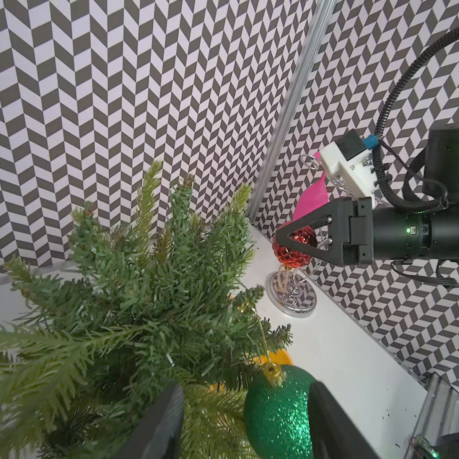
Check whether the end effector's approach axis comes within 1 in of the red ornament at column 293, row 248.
no

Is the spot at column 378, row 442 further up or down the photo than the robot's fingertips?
down

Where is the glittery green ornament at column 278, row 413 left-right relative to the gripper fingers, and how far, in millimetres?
31 mm to the right

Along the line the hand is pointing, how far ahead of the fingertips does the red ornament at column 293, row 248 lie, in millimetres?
184 mm

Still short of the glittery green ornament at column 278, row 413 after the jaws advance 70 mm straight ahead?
no

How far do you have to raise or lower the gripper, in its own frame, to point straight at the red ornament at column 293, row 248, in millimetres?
45 mm down

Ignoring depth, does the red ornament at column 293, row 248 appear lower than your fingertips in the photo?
no

